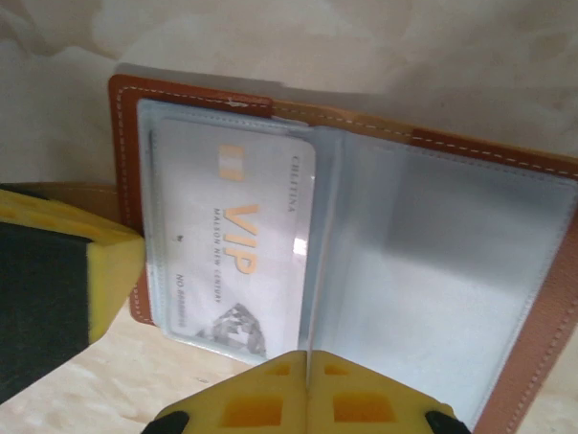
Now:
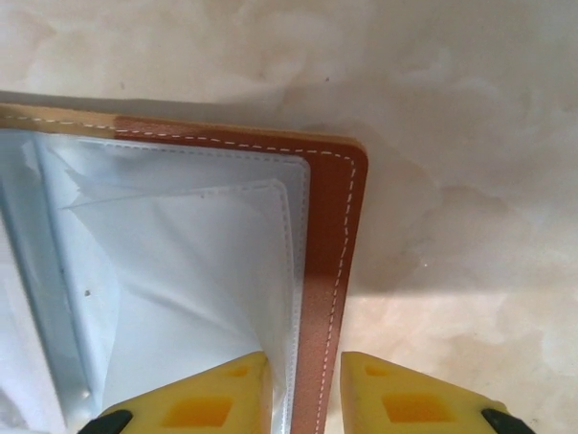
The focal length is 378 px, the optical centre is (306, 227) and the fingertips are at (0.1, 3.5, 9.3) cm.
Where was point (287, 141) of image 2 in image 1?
[568, 165]
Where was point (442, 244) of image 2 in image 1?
out of view
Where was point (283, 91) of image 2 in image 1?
[573, 119]
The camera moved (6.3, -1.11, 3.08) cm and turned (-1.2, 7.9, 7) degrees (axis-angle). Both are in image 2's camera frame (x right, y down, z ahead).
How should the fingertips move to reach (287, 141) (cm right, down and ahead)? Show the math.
Match in image 1: (568, 165)
Lens distortion: small
Without the rotation = (568, 165) rotated by (1.2, -7.9, -7) degrees = (489, 136)
Disparity in x = 489 − 287 = 202 px
Pixels from centre = 489 − 306 = 183 px
Depth = (focal length × move right − pixels from centre × move ahead) / disparity = (378 × 6.3 − 183 × 3.08) / 202 = (2381.4 − 563.64) / 202 = 1817.76 / 202 = 9.0 cm
Right of the camera = (x − centre x) × depth / focal length = (287 − 306) × 9.0 / 378 = -0.5 cm
Down from the camera = (y − centre y) × depth / focal length = (141 − 227) × 9.0 / 378 = -2.0 cm
From the fingertips = (right, down, depth) − fingertips = (-0.5, -2.0, 9.0) − (0.1, 3.5, 9.3) = (-0.6, -5.5, -0.3) cm
Between the fingers? no
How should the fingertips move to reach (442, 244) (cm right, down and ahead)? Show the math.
Match in image 1: out of view, so can't triangulate
Depth by eye ≈ 10.2 cm
Right of the camera = (x − centre x) × depth / focal length = (442 − 306) × 10.2 / 378 = 3.7 cm
Down from the camera = (y − centre y) × depth / focal length = (244 − 227) × 10.2 / 378 = 0.5 cm
From the fingertips = (right, down, depth) − fingertips = (3.7, 0.5, 10.2) − (0.1, 3.5, 9.3) = (3.6, -3.0, 0.9) cm
Between the fingers? no
